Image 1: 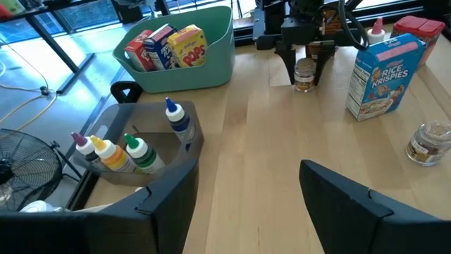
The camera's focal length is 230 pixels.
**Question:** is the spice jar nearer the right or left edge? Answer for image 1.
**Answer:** right

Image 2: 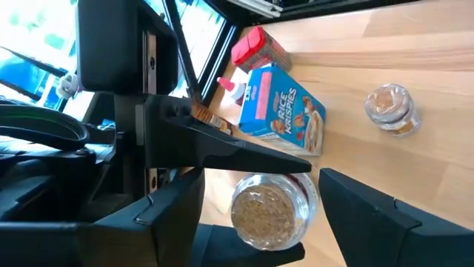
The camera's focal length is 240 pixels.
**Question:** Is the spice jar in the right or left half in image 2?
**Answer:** right

